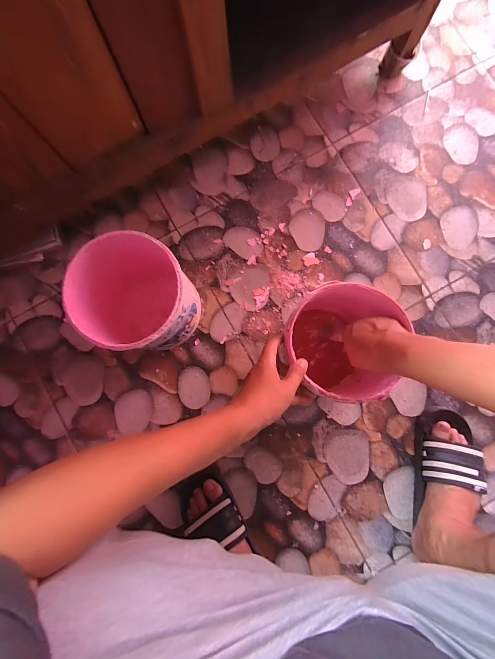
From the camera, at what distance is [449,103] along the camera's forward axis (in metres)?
0.664

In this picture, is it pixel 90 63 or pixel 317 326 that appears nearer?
pixel 90 63

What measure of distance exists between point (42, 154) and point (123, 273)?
0.657ft

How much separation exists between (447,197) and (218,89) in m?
0.528

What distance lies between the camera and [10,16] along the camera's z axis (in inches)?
11.48

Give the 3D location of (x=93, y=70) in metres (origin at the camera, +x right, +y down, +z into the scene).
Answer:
(-0.197, -0.331, 0.366)

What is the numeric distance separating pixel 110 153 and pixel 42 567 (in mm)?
545

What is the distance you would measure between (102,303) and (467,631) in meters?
0.607

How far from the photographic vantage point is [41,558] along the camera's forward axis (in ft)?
0.681

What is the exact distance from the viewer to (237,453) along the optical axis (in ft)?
1.923

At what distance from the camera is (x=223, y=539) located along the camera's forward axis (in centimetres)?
50.8

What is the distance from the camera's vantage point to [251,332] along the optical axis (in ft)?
1.994

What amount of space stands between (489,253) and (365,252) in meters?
0.268

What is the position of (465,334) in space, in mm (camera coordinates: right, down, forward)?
(458, 10, 605)

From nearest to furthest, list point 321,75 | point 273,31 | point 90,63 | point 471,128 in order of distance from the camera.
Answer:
point 90,63
point 273,31
point 321,75
point 471,128

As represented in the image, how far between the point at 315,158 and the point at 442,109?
319mm

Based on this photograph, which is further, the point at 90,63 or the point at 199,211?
the point at 199,211

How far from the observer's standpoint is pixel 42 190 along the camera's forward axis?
468 millimetres

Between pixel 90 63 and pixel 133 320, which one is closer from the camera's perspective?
pixel 90 63

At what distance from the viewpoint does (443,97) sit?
0.667 meters

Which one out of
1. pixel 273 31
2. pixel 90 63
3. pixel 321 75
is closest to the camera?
pixel 90 63

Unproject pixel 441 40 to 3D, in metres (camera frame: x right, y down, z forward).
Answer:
(0.459, -0.685, 0.680)

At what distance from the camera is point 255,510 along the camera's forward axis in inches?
22.58
